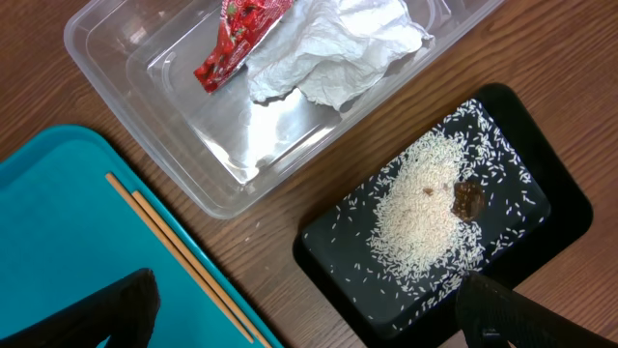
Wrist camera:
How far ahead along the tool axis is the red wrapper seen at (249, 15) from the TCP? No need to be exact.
The red wrapper seen at (249, 15): 25 cm.
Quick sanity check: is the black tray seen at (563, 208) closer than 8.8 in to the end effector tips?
No.
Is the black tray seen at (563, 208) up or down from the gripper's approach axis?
It's down.
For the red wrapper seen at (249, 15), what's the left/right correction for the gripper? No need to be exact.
Something like 5 cm left.
